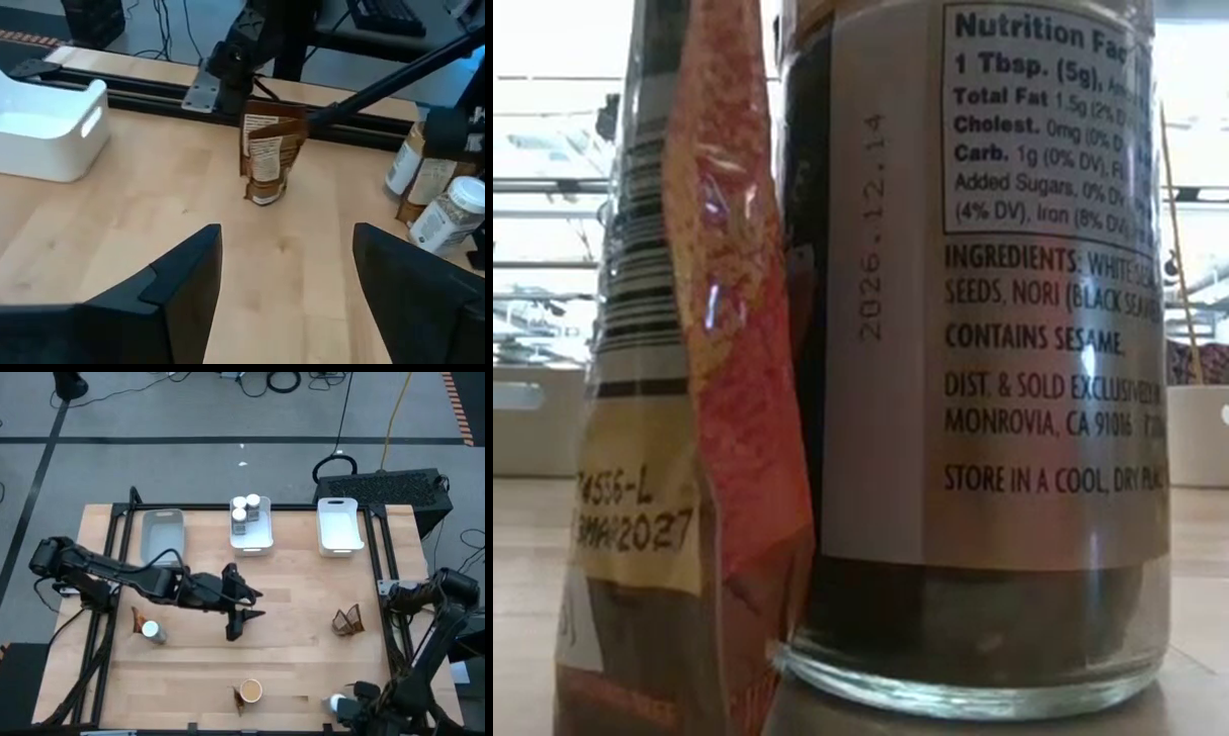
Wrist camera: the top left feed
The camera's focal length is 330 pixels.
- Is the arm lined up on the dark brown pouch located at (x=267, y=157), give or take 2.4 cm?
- no
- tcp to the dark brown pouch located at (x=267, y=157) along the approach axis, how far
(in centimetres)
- about 28 cm
